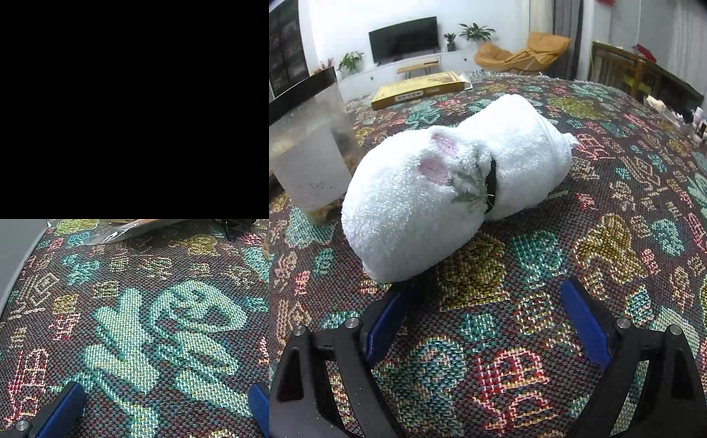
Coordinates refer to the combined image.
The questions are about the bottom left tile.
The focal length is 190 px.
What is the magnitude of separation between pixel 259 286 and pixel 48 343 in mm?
197

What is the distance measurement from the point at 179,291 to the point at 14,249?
0.212m

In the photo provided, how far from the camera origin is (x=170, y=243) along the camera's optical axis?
21.0cm

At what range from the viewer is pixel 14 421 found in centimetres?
10.9

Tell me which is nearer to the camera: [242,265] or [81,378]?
[81,378]

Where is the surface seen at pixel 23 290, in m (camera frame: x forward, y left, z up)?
(0.194, 0.129, 0.042)

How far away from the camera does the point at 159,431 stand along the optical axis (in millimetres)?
99

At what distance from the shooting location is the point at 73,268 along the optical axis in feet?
0.658

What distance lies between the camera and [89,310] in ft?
0.528

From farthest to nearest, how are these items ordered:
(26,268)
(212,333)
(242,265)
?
1. (26,268)
2. (242,265)
3. (212,333)

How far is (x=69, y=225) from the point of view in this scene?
289 mm

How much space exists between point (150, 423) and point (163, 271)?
136mm

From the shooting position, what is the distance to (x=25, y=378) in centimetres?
12.9

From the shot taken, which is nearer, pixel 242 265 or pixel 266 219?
pixel 242 265

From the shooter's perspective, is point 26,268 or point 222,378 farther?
point 26,268

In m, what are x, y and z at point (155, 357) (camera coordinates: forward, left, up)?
(0.127, -0.014, -0.019)

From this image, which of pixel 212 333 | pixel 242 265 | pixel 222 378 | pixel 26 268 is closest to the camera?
pixel 222 378

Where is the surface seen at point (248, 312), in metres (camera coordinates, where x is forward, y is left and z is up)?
(0.140, -0.093, 0.013)

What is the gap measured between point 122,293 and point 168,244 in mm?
94

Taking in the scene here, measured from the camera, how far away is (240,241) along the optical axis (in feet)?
0.678

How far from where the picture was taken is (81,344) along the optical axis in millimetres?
140

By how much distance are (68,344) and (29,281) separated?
0.118 m
